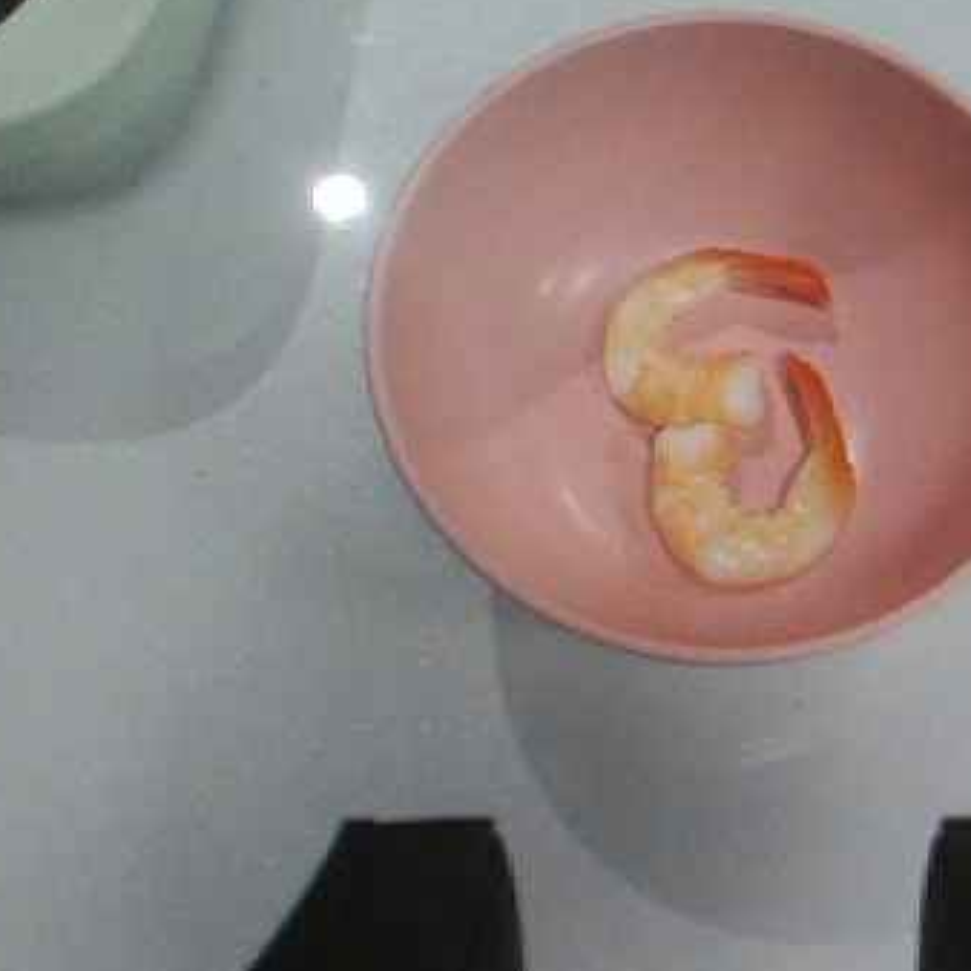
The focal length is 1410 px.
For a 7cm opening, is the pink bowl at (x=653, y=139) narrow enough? no
